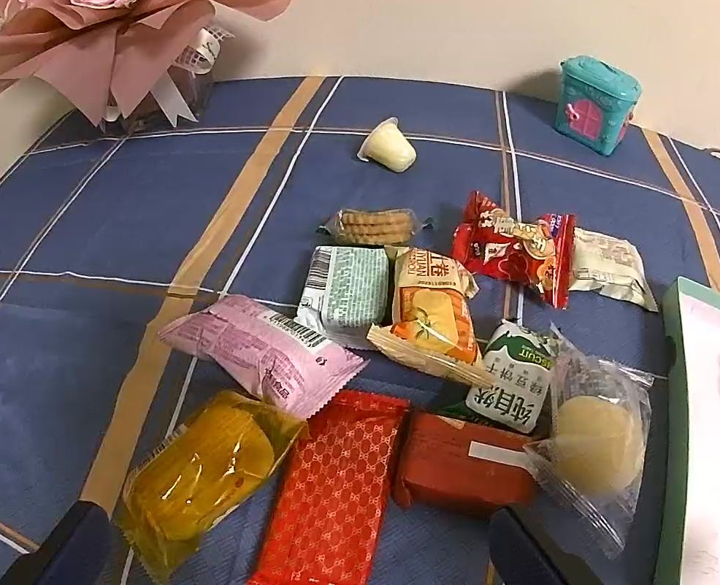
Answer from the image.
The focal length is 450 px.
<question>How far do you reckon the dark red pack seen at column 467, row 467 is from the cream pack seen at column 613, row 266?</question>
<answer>roughly 0.194 m</answer>
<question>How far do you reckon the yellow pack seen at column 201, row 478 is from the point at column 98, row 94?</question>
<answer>roughly 0.383 m</answer>
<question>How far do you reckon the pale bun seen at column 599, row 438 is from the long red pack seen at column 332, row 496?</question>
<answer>roughly 0.137 m</answer>
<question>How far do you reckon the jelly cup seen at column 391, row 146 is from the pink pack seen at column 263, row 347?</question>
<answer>roughly 0.224 m</answer>
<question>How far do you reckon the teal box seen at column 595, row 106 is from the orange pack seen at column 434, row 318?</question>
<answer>roughly 0.338 m</answer>
